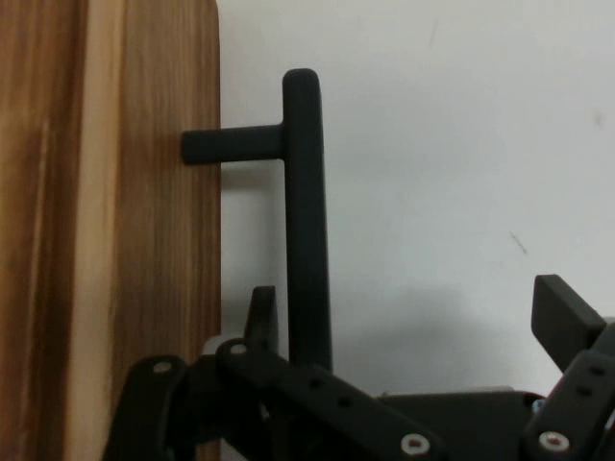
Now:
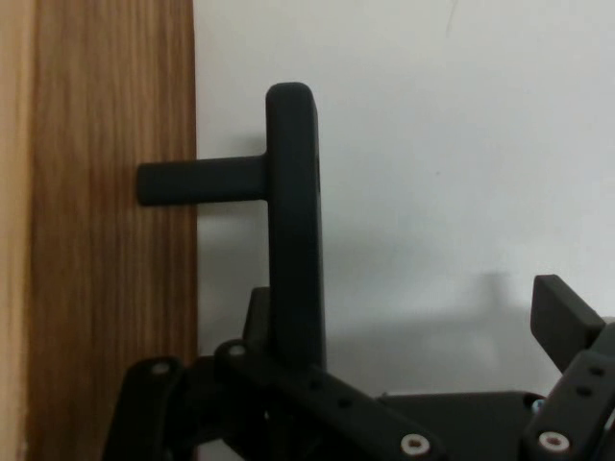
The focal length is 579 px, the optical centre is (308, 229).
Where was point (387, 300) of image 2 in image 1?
[375, 255]
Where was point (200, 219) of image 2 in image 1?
[221, 191]
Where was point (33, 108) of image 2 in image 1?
[122, 71]
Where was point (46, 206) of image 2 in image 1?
[129, 142]
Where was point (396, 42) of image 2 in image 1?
[384, 52]
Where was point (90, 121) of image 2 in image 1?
[154, 90]
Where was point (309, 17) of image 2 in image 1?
[314, 31]
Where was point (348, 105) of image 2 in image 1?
[345, 100]
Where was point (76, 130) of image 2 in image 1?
[146, 93]
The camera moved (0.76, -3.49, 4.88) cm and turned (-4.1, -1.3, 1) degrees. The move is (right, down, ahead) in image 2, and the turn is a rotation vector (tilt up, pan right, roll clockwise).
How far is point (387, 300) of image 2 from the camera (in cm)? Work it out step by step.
In image 1: (375, 255)
Lens distortion: small
Corrected for the turn = (375, 255) rotated by (4.1, 1.3, -1) degrees = (388, 212)
Shift in y = 212 - 300 = -88 px
Pixels from centre = 212 - 229 = -17 px
Depth = (focal length * move down - pixels from centre * move ahead) / shift = (579 * (-3.49) - (-17) * 4.88) / (-88) = (-2020.71 - (-82.96)) / (-88) = -1937.75 / (-88) = 22.0 cm
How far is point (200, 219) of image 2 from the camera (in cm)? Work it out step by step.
In image 1: (221, 191)
Lens distortion: small
Corrected for the turn = (221, 191) rotated by (4.1, 1.3, -1) degrees = (233, 151)
Shift in y = 151 - 219 = -68 px
Pixels from centre = 151 - 229 = -78 px
Depth = (focal length * move down - pixels from centre * move ahead) / shift = (579 * (-3.49) - (-78) * 4.88) / (-68) = (-2020.71 - (-380.64)) / (-68) = -1640.07 / (-68) = 24.1 cm
